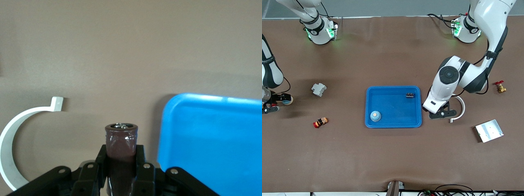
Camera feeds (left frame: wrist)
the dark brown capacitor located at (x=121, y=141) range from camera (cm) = 13.1
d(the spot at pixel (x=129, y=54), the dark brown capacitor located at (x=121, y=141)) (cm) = 18.7
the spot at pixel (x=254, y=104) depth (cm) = 25.1
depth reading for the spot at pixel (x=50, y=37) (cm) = 27.9
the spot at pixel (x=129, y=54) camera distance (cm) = 27.9
